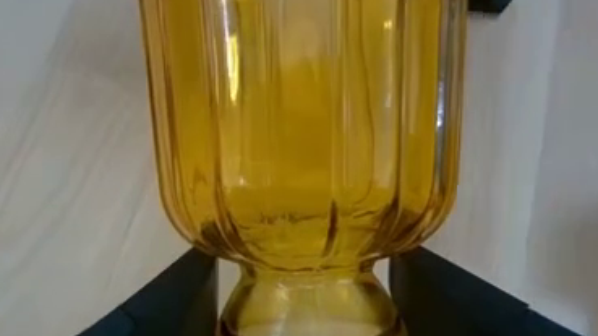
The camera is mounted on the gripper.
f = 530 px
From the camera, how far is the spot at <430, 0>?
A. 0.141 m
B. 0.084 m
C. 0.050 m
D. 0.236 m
B
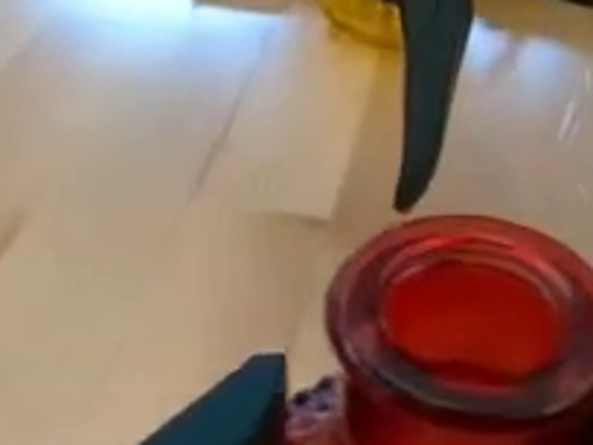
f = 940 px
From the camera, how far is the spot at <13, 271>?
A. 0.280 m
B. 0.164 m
A
